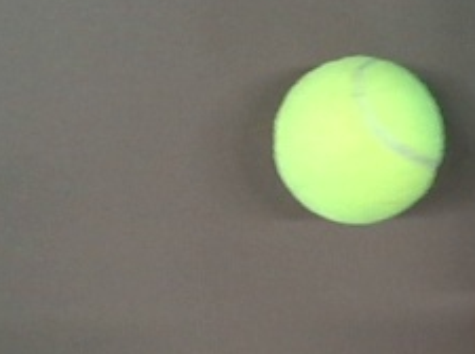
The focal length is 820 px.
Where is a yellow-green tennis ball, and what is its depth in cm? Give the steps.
Position in the image: (359, 121)
Edge pixels: (275, 141), (444, 141)
Size in pixels = 444 − 275 = 169 px
Physical size ≈ 6.6 cm
Depth = focal length × physical size ÷ size in pixels = 820 × 6.6 ÷ 169 = 32.0 cm
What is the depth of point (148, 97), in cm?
35.8
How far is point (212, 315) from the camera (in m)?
0.39
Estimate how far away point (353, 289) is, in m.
0.39
